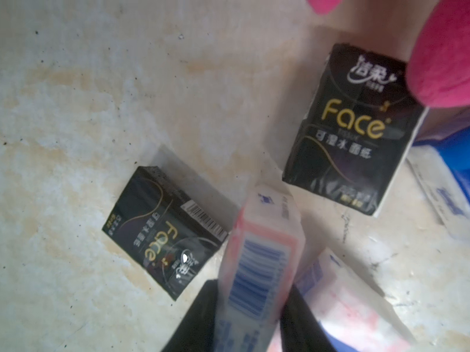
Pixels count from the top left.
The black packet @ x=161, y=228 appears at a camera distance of 4 inches.
